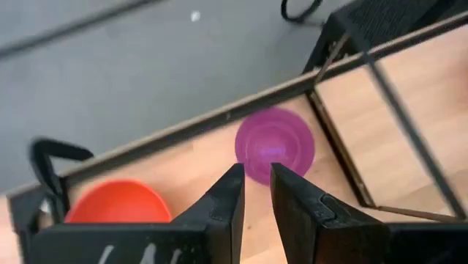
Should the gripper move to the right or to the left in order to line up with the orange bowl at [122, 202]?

left

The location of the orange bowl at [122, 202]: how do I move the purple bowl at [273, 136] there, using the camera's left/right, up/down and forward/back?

left 22.2 centimetres; down 9.2 centimetres; back 5.3 centimetres

